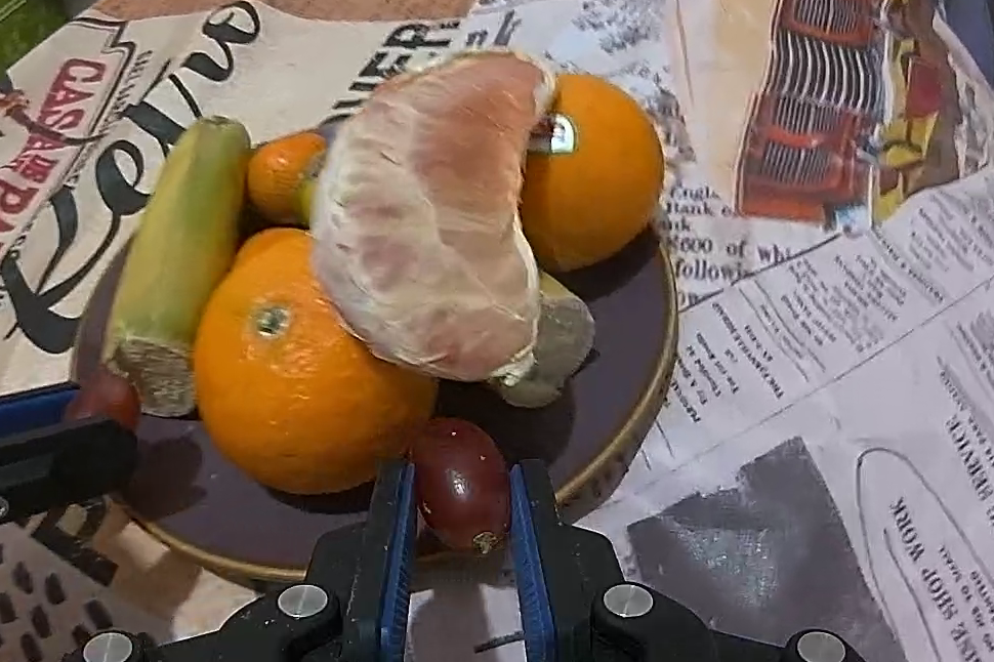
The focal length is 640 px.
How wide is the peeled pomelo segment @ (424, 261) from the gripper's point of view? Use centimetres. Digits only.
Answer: 4.3
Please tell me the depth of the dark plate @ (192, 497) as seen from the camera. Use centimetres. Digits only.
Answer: 15.4
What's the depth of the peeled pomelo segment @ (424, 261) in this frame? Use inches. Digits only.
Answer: 4.7
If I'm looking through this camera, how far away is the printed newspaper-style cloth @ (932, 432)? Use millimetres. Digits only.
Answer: 139
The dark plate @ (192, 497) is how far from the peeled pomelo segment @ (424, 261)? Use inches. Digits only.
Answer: 3.7
